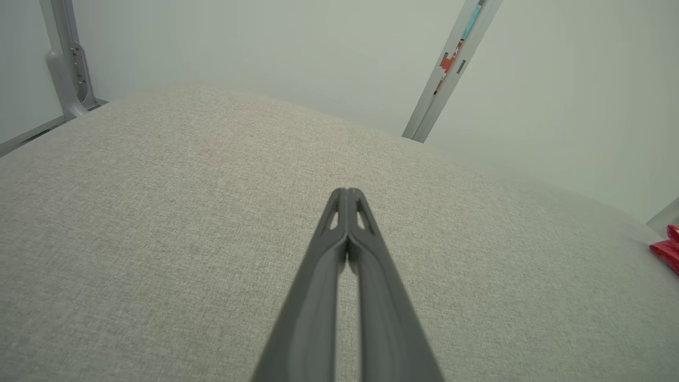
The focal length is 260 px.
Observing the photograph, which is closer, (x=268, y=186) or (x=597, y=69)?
(x=268, y=186)

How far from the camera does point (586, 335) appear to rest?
225 millimetres

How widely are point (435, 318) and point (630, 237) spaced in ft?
1.59

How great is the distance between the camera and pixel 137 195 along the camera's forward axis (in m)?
0.21

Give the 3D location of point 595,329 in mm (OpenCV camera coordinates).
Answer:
(244, 142, 234)

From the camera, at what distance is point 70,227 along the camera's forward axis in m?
0.17

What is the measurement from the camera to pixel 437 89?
714mm

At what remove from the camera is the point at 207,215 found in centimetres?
21.1

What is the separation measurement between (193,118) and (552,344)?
0.44 metres

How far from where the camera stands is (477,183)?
15.23 inches

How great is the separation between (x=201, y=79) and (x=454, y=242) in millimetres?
782

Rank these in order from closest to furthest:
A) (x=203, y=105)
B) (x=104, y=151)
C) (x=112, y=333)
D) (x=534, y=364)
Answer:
(x=112, y=333) → (x=534, y=364) → (x=104, y=151) → (x=203, y=105)

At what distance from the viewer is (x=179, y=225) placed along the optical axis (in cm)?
19.7

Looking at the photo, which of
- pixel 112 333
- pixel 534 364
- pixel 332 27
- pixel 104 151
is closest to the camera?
pixel 112 333

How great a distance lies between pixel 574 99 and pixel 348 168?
76.8cm

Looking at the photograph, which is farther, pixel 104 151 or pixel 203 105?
pixel 203 105

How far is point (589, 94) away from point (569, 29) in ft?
0.65

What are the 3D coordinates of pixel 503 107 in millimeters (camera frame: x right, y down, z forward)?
(457, -207, 722)

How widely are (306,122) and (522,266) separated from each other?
329 millimetres

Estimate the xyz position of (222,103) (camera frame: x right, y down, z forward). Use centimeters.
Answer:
(-17.2, -11.3, 37.5)

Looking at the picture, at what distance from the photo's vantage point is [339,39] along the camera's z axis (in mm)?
655

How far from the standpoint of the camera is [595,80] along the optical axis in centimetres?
66.3

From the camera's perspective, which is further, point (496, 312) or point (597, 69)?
point (597, 69)
